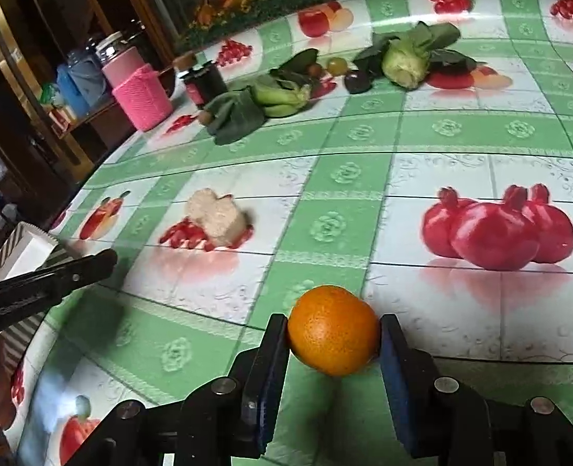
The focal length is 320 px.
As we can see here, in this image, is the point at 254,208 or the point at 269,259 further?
the point at 254,208

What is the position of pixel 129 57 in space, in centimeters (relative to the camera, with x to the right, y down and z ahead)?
(-27.0, -28.8, 43.3)

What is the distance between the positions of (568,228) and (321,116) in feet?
0.768

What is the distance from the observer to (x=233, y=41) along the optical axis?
1.695 feet

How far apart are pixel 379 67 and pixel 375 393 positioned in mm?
304

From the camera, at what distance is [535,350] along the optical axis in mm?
98

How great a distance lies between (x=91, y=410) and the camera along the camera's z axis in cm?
16.4

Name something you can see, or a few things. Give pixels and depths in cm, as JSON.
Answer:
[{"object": "pale cabbage stalk", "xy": [406, 65], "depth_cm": 25.9}, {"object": "dark plum", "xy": [356, 81], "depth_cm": 29.6}]

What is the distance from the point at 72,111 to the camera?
1.538 metres

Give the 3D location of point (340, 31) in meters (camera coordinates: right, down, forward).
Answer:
(0.073, -0.313, 0.424)

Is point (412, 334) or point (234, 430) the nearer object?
point (234, 430)

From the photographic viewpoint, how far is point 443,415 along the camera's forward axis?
0.063 meters

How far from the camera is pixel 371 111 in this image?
26.8cm

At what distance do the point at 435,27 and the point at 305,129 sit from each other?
189 millimetres

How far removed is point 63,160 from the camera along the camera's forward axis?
200.0 cm

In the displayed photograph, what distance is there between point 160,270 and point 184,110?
370 millimetres

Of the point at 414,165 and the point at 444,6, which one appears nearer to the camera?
the point at 414,165

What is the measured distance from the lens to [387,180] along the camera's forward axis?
200 millimetres
